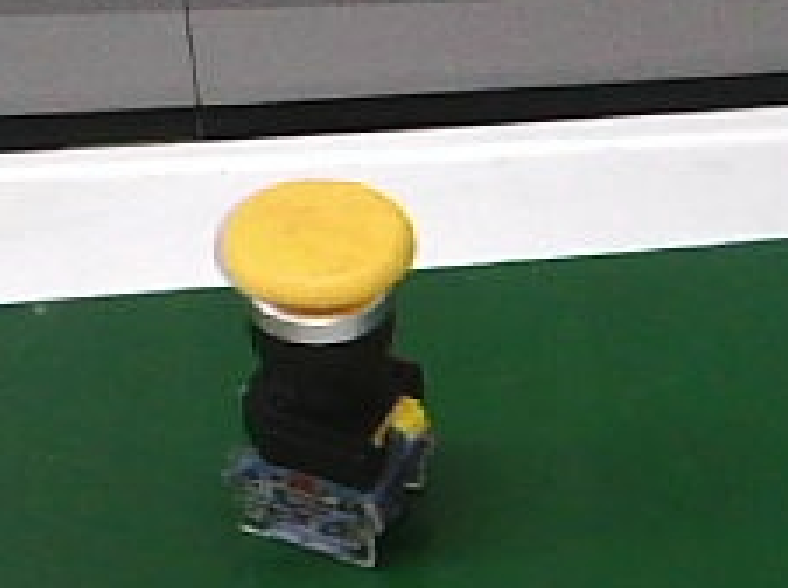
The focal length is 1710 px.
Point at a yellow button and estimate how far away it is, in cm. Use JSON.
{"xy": [320, 250], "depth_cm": 32.3}
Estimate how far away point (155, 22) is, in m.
0.57
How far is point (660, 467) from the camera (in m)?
0.39
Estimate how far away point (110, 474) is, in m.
0.38
